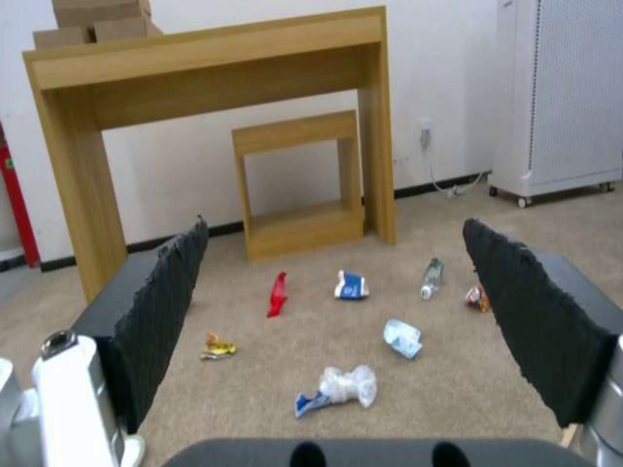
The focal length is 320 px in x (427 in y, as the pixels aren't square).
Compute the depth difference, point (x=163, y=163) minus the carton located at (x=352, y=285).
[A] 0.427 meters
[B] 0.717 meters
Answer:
B
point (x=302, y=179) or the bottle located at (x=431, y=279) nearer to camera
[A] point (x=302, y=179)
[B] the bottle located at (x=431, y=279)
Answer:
B
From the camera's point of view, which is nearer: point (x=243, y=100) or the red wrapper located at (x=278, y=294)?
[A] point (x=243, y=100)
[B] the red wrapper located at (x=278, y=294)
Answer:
B
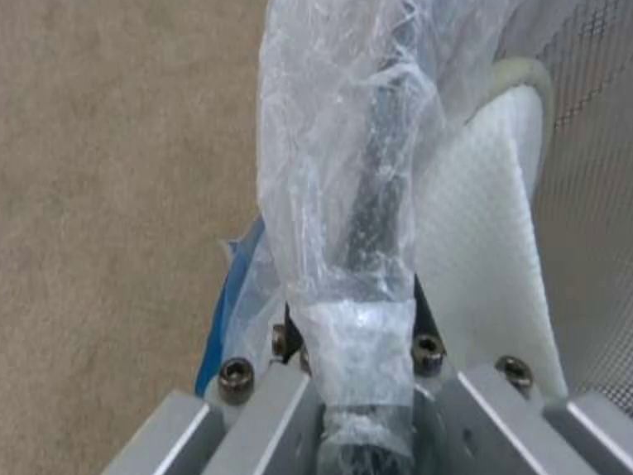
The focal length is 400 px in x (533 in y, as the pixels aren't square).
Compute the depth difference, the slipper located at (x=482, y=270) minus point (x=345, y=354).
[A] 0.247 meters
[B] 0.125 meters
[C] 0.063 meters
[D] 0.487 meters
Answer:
C
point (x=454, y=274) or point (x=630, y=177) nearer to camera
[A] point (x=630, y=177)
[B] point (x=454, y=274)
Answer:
B
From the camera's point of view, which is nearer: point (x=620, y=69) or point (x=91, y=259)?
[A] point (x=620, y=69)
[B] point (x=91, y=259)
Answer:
A
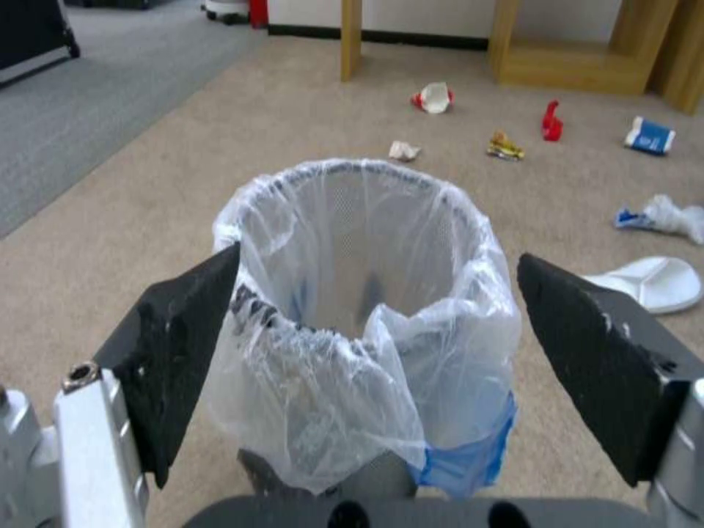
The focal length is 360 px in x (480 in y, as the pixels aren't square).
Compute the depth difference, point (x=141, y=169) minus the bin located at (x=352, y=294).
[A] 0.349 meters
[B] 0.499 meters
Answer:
B
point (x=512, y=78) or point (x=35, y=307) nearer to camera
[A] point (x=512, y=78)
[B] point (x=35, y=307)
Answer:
B
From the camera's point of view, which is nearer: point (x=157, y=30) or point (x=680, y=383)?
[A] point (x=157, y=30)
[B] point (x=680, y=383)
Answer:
B
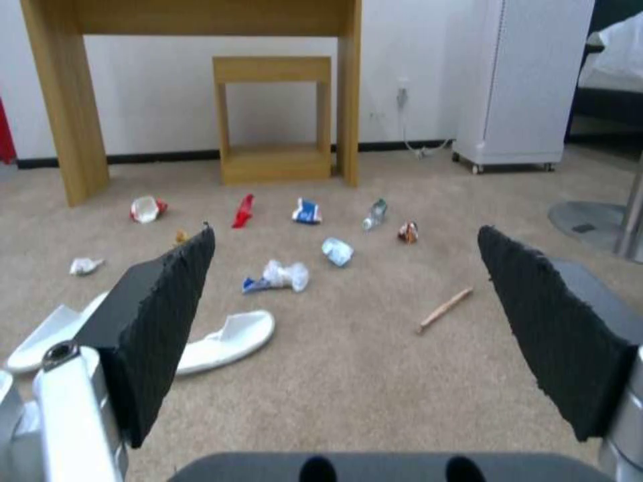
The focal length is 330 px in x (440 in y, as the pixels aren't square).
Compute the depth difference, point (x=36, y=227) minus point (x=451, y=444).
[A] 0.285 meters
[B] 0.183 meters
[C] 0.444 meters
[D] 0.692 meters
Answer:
D
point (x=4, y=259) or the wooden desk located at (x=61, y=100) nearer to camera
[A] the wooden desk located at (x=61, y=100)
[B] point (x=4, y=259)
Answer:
B
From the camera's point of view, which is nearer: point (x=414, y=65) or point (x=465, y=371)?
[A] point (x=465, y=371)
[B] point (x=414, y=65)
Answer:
A
